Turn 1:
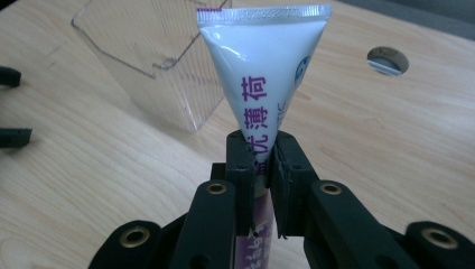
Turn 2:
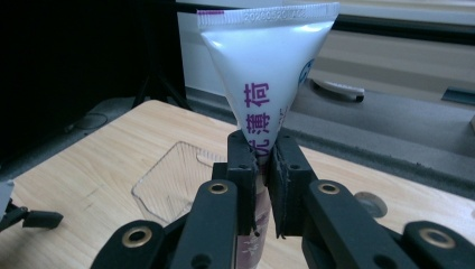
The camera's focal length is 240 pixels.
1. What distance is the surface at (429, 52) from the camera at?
1.061 meters.
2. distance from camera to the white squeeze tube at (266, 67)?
0.075 meters.
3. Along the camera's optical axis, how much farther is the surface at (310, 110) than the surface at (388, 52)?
0.585 meters.
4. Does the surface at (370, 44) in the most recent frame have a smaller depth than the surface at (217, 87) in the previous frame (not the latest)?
Nope.
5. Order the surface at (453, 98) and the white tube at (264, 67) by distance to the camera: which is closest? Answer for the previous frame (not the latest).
The white tube at (264, 67).
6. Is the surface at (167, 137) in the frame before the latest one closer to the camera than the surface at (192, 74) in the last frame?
Yep.
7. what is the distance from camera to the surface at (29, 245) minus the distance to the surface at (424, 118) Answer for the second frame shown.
-1.304 meters.
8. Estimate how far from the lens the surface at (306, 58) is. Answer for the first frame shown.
0.077 meters.
